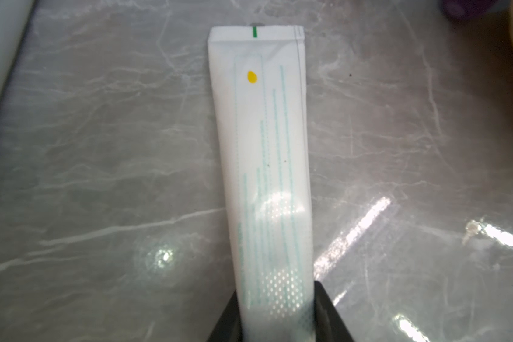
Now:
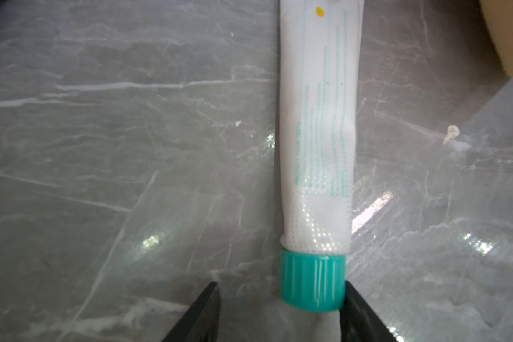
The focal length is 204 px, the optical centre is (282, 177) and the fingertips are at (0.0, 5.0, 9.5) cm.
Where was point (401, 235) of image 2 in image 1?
out of view
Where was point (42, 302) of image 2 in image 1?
out of view
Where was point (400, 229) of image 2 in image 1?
out of view
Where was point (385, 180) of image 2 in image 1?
[399, 296]
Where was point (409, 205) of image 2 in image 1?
[427, 320]
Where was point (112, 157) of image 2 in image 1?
[105, 313]
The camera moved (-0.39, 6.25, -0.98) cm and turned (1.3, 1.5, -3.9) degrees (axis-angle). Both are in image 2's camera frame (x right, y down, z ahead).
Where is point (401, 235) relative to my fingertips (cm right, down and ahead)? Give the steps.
Same point in image 1: out of view, so can't triangulate
Estimated depth ~ 11.3 cm
Right of the camera ~ 6.6 cm
Down from the camera ~ 3.0 cm
From the fingertips = (right, down, depth) - fingertips = (6.6, 3.0, 11.3) - (0.0, 5.0, 9.5) = (6.6, -2.0, 1.8) cm
Would the fingertips close on that exact spot? no
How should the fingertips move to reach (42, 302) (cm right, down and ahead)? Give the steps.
Same point in image 1: out of view, so can't triangulate
Estimated depth ~ 8.8 cm
Right of the camera ~ -10.4 cm
Down from the camera ~ 5.1 cm
From the fingertips = (right, down, depth) - fingertips = (-10.4, 5.1, 8.8) - (0.0, 5.0, 9.5) = (-10.4, 0.1, -0.7) cm
Would the fingertips close on that exact spot? no
